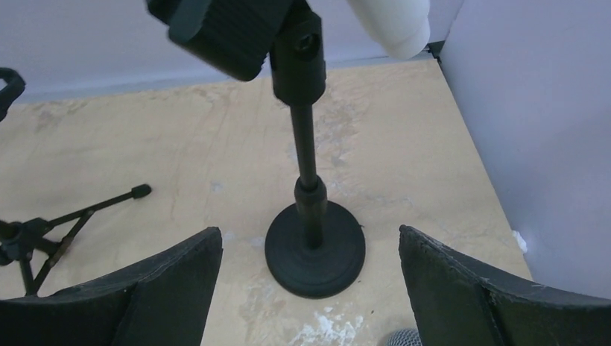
Need the closer of the spot at (311, 216) and the spot at (468, 179) to the camera. Answer: The spot at (311, 216)
Estimate the real-world distance between the spot at (311, 35) and the spot at (311, 216). A rough figure will do. Say it as you would aloud. Answer: Sixteen centimetres
Guess how far the spot at (126, 200) is from the lens. A rough figure will do. Say it as you would aloud. Answer: Forty centimetres
Estimate the camera's range to the spot at (203, 200). A rough figure will do. Say it as you would aloud. Answer: Thirty-nine centimetres
Report the depth value at the spot at (430, 49). A rough figure will do. Say it as you would aloud. Answer: Fifty-three centimetres
Order the spot at (262, 266) and the spot at (311, 35) by distance to the camera: which is closest? Answer: The spot at (311, 35)
